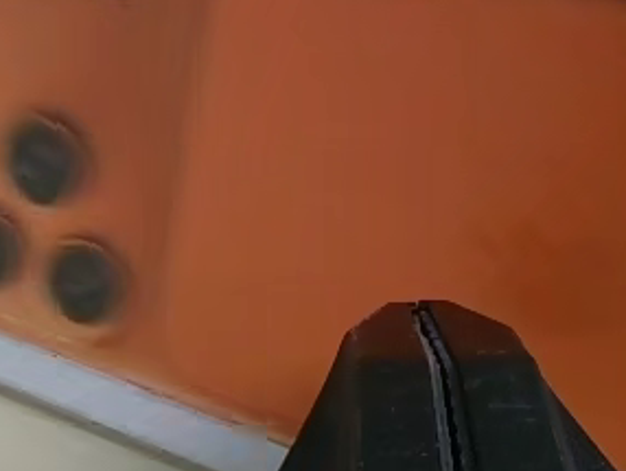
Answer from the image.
What distance separates the surface at [272, 9] from the camera?
From the lens, the surface at [272, 9] is about 119 mm away.
What distance separates the surface at [239, 152] from the camera?
From the lens, the surface at [239, 152] is about 126 mm away.
What distance separates the surface at [66, 235] from the camera?
From the lens, the surface at [66, 235] is about 141 mm away.
What distance separates the surface at [200, 104] from the camera?
From the lens, the surface at [200, 104] is about 126 mm away.
What distance separates the surface at [454, 226] from the camera?
From the lens, the surface at [454, 226] is about 115 mm away.
What distance separates the surface at [541, 202] from the camera?
From the lens, the surface at [541, 202] is about 110 mm away.
Where along the depth axis is the surface at [270, 432], counting from the camera?
The picture puts the surface at [270, 432] at a depth of 139 mm.
Distance between the surface at [200, 104] and the surface at [270, 432] please
The real-world distance between the surface at [200, 104] and the surface at [270, 432] is approximately 53 mm.
